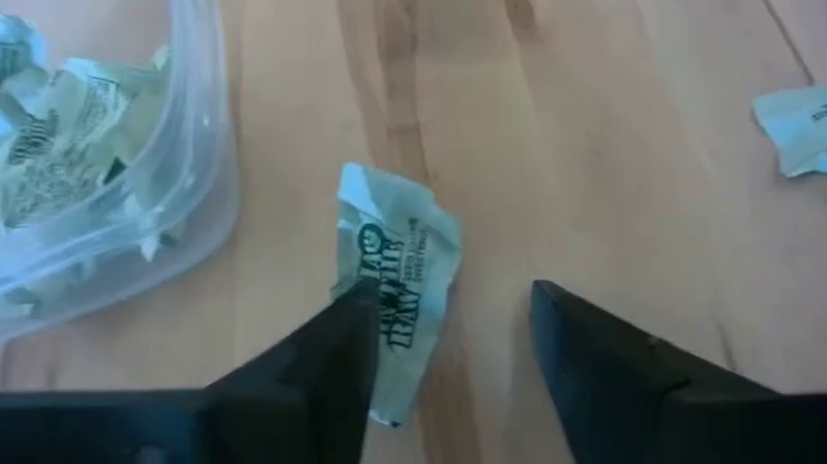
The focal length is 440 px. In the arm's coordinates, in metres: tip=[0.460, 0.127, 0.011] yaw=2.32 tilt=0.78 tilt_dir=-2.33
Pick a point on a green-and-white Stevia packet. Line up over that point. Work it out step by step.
Green-and-white Stevia packet: at (400, 239)
Going straight down, the gripper lands at: (458, 299)
Offset right in the image ≈ -0.012 m
Offset up in the image ≈ 0.009 m
Image right, in the arm's axes = (cos(yaw), sin(yaw)) = (cos(2.32), sin(2.32)) = (-0.681, 0.732)
Image up, in the arm's axes = (-sin(yaw), cos(yaw)) = (-0.732, -0.681)
Move = offset right × image right + offset up × image up = -0.012 × (-0.681, 0.732) + 0.009 × (-0.732, -0.681) = (0.002, -0.015) m
New position = tip + move = (0.460, 0.127) + (0.002, -0.015) = (0.462, 0.112) m
Length of the move = √(0.002² + (-0.015)²) = 0.015 m
Lined up before moving (within 0.02 m)? 0.015 < 0.02, so yes
